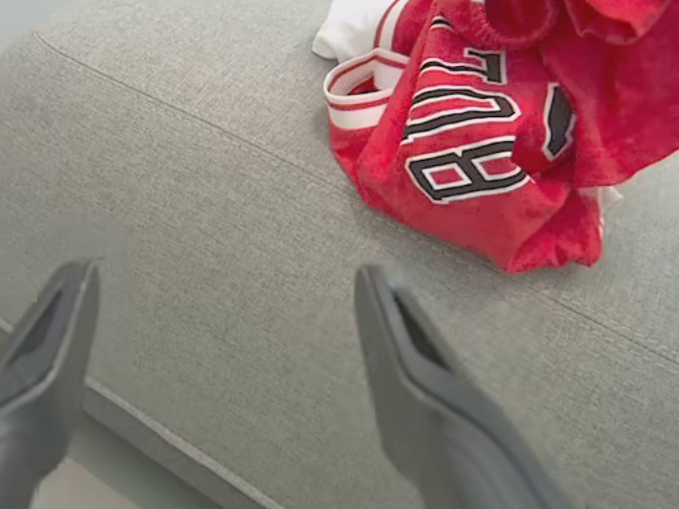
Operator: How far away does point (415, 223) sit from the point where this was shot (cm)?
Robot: 33.3 cm.
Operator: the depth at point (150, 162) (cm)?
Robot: 36.3 cm.
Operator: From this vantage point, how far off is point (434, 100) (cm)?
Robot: 31.9 cm.
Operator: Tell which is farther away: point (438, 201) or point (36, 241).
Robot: Point (36, 241).
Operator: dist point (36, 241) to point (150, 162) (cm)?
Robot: 10.8 cm.
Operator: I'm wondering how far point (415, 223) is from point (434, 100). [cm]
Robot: 5.9 cm.
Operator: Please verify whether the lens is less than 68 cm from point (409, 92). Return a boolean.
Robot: True
